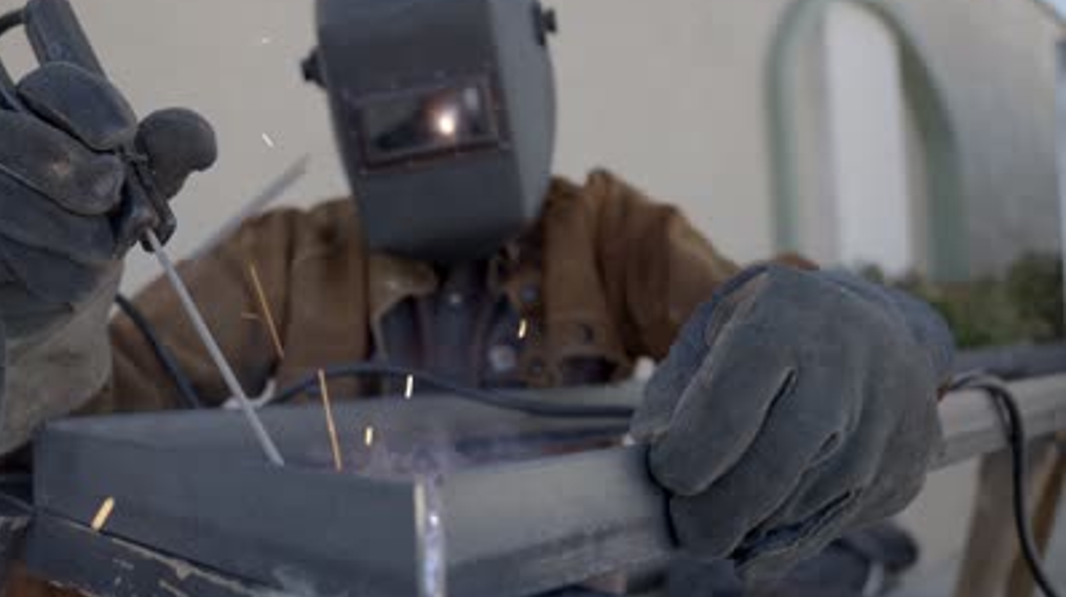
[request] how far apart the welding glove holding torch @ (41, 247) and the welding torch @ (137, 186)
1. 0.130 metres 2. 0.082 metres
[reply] 2
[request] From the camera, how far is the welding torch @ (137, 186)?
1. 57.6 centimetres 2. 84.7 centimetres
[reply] 2
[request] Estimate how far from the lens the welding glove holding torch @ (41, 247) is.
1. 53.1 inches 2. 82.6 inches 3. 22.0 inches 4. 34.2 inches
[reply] 4
